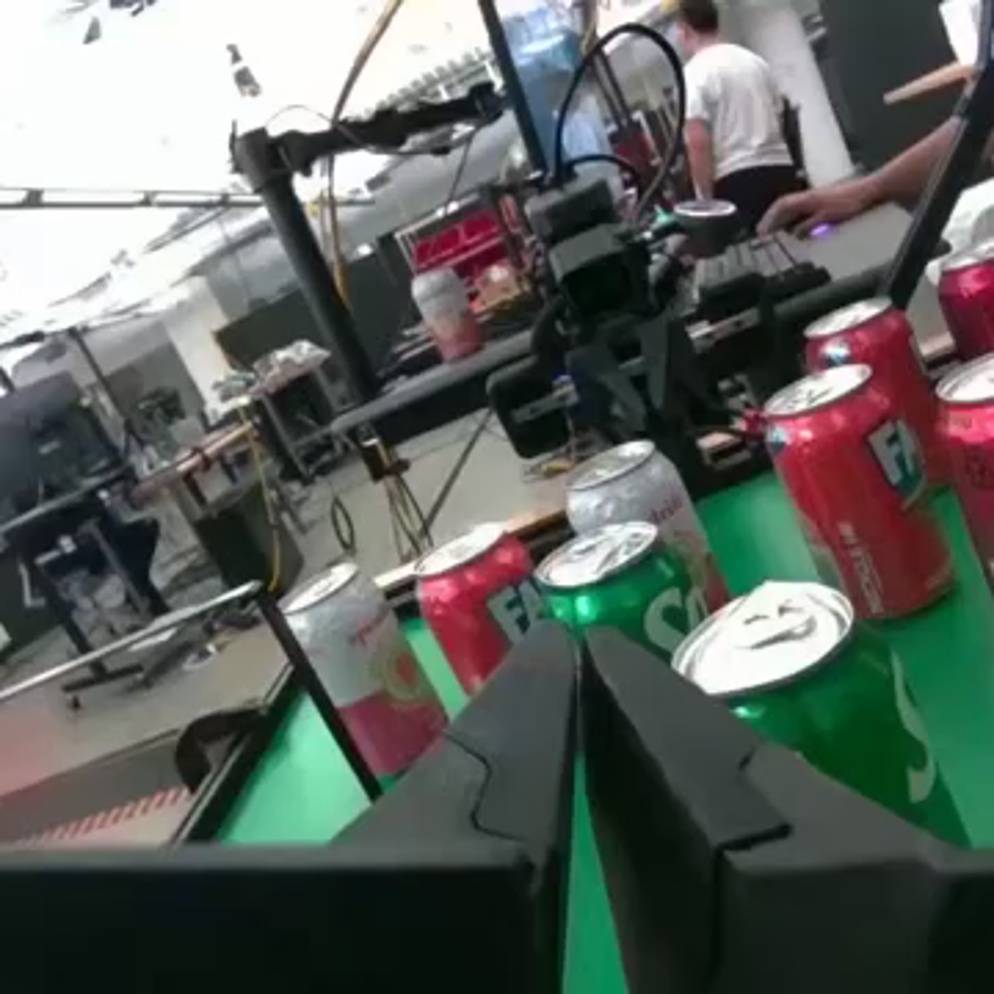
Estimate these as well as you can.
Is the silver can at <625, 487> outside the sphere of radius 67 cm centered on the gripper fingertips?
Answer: No.
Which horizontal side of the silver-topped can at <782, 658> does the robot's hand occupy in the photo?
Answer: Left.
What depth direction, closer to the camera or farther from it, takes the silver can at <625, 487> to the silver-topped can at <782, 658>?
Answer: Closer.
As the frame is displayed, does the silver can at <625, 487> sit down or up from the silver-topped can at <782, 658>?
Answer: Up.
